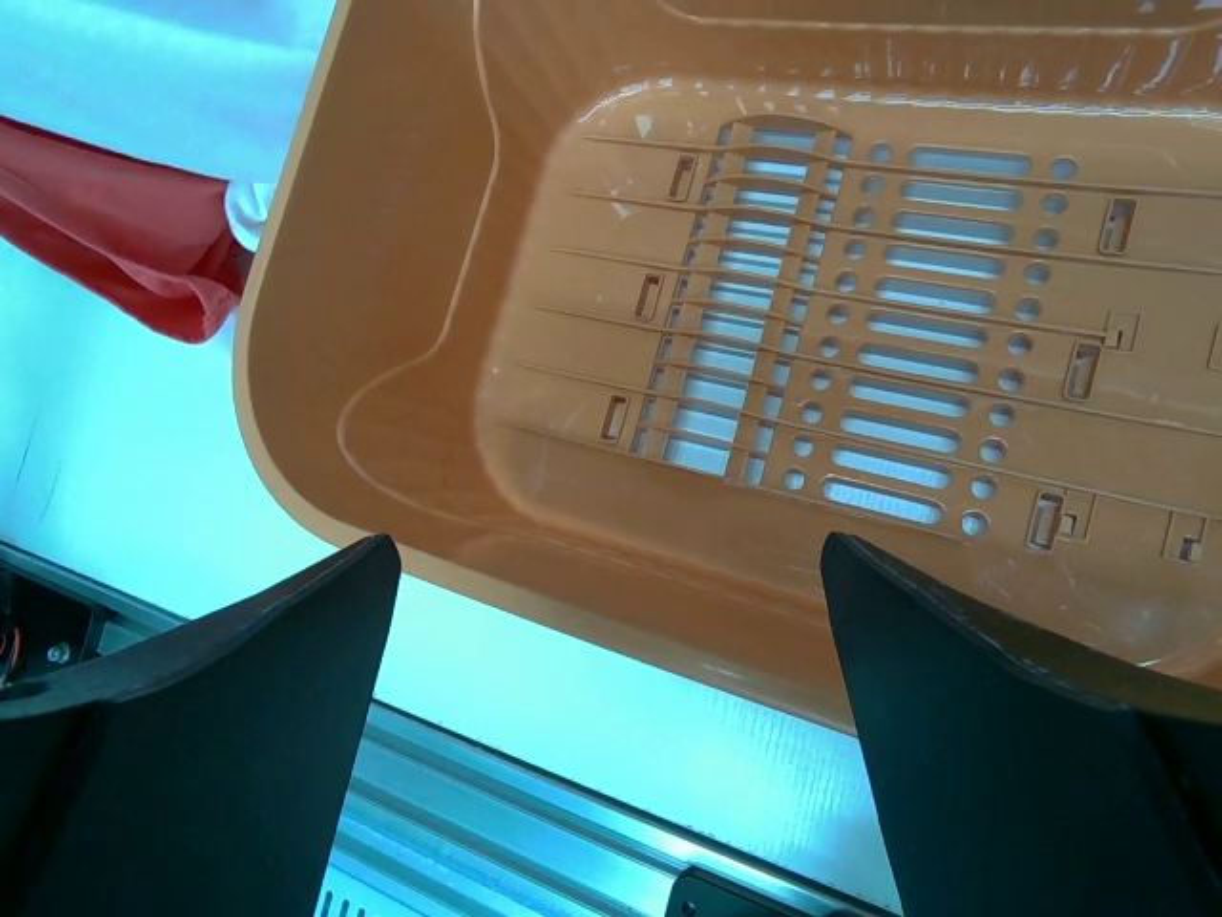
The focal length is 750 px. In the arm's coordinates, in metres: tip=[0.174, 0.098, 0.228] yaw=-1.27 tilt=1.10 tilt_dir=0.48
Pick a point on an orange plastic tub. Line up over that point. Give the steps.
Orange plastic tub: at (646, 295)
Going straight down, the gripper lands at: (758, 584)
Error right in the image: about -0.049 m
Error up in the image: about 0.145 m
Image right, in the arm's axes = (cos(yaw), sin(yaw)) = (cos(-1.27), sin(-1.27)) = (0.296, -0.955)
Image up, in the arm's axes = (-sin(yaw), cos(yaw)) = (0.955, 0.296)
Move = error right * image right + error up * image up = -0.049 * (0.296, -0.955) + 0.145 * (0.955, 0.296) = (0.124, 0.090) m
Target = tip + move = (0.174, 0.098) + (0.124, 0.090) = (0.298, 0.188) m
Length of the move = sqrt(0.124^2 + 0.090^2) = 0.153 m
Lined up before moving (within 0.02 m)? 0.153 >= 0.02, so no
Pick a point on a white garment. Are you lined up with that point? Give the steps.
White garment: at (188, 85)
Going straight down, the gripper lands at: (758, 584)
Error right in the image: about -0.225 m
Error up in the image: about 0.220 m
Image right, in the arm's axes = (cos(yaw), sin(yaw)) = (cos(-1.27), sin(-1.27)) = (0.296, -0.955)
Image up, in the arm's axes = (-sin(yaw), cos(yaw)) = (0.955, 0.296)
Move = error right * image right + error up * image up = -0.225 * (0.296, -0.955) + 0.220 * (0.955, 0.296) = (0.143, 0.280) m
Target = tip + move = (0.174, 0.098) + (0.143, 0.280) = (0.317, 0.378) m
Length of the move = sqrt(0.143^2 + 0.280^2) = 0.314 m
Lined up (within 0.02 m)? 0.314 >= 0.02, so no
